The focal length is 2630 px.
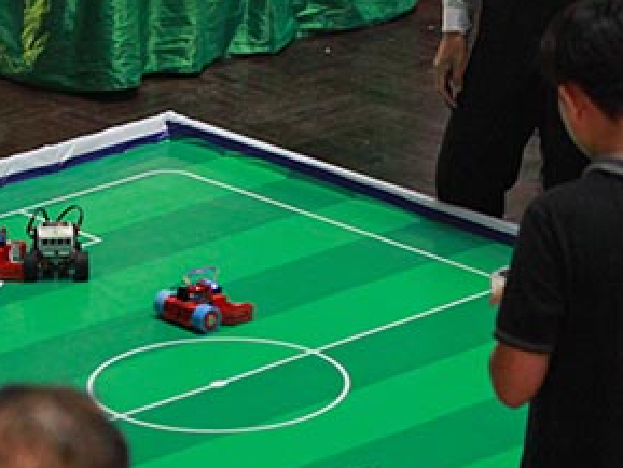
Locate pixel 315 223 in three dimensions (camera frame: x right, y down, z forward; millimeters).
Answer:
(11, -28, 6925)

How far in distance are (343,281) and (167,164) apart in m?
0.95

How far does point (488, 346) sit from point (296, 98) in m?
2.88

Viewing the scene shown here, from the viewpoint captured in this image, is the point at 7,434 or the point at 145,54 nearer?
the point at 7,434

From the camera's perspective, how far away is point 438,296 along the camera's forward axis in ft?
21.2

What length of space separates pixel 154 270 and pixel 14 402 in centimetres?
371

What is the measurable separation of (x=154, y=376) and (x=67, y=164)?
1.39m

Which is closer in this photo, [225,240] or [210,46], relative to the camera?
[225,240]

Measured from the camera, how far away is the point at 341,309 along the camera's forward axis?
6398 mm

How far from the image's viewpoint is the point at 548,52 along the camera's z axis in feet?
14.0

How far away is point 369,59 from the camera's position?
9.36 meters

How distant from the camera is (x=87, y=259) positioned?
6.54 m

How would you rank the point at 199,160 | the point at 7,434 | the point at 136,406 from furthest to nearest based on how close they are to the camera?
the point at 199,160 > the point at 136,406 > the point at 7,434

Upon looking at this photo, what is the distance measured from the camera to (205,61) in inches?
363

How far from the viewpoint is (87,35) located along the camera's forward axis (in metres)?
8.89

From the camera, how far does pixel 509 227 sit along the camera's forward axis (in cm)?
678

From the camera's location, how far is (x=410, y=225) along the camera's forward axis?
22.7 ft

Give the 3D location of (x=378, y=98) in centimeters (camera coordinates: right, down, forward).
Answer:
(23, -46, 897)

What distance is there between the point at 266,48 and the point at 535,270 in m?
5.33

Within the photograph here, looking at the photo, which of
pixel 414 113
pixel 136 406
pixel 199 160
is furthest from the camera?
pixel 414 113

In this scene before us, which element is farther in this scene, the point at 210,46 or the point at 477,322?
the point at 210,46

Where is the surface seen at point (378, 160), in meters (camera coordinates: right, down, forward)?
(0.21, -0.23, 8.38)

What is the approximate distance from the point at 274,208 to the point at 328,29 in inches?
106
